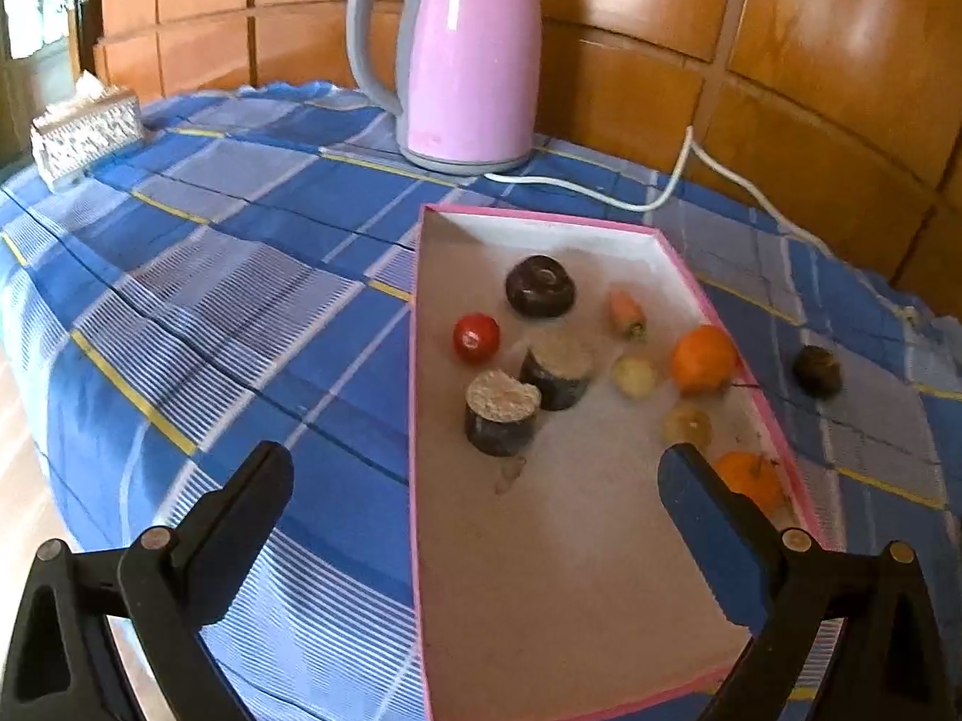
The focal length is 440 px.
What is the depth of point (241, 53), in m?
0.634
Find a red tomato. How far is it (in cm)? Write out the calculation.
Location: (477, 337)
Edges: (476, 313), (476, 366)
Size in the image = 366 - 313 = 53 px
Actual size: about 2.7 cm
Depth = focal length * actual size / size in the image = 440 * 2.7 / 53 = 22.4 cm
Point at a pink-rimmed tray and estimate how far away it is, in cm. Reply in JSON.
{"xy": [550, 617], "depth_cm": 13.9}
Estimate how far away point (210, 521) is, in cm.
6.8
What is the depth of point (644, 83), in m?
0.452
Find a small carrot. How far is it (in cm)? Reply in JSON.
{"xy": [625, 312], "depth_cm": 25.8}
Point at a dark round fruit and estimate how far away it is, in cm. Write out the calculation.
Location: (541, 286)
Edges: (520, 261), (557, 317)
Size in the image = sqrt((557 - 520)^2 + (317 - 261)^2) = 67 px
Actual size: about 4.1 cm
Depth = focal length * actual size / size in the image = 440 * 4.1 / 67 = 26.9 cm
